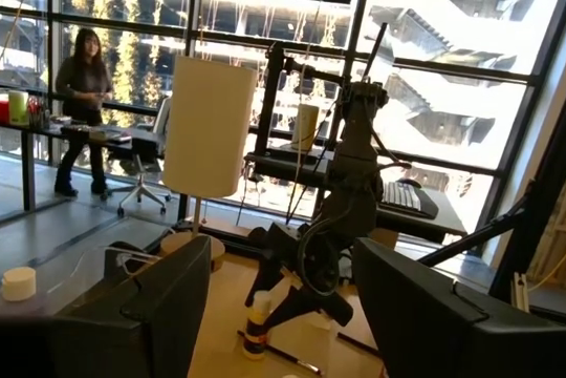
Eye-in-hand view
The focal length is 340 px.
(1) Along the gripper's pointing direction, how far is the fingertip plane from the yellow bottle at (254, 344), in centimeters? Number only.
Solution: 28.8
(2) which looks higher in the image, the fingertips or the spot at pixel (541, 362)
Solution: the fingertips
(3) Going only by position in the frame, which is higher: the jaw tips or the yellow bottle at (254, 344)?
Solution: the jaw tips
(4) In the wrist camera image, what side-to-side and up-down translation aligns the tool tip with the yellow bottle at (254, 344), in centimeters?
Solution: left 0.4, down 31.9
